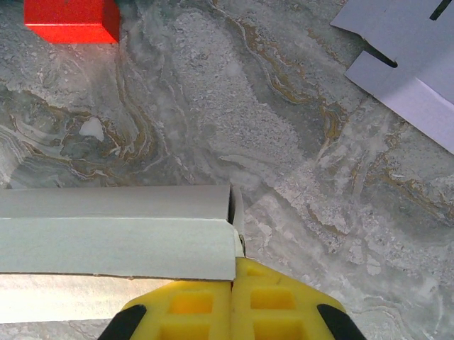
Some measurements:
**Is the paper box at pixel [410, 31] currently positioned right of the claw? (Y/N)**
Y

**State whether the red block at pixel [62, 21] appears to the left or right of the gripper in the photo.**
left

